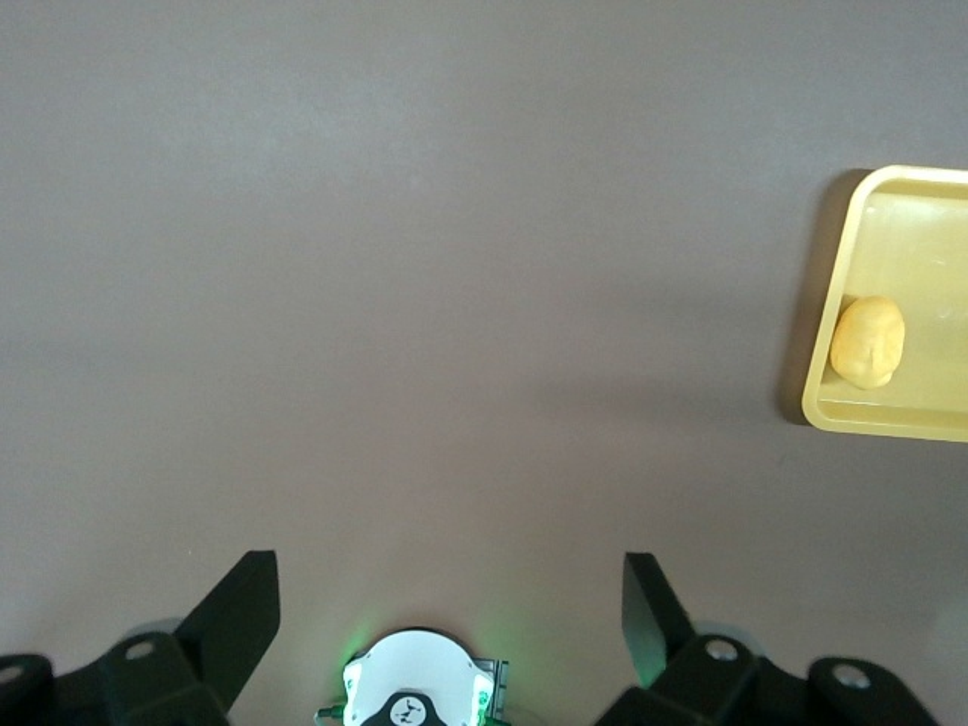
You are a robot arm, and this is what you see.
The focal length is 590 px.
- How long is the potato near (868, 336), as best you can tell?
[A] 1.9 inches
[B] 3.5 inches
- B
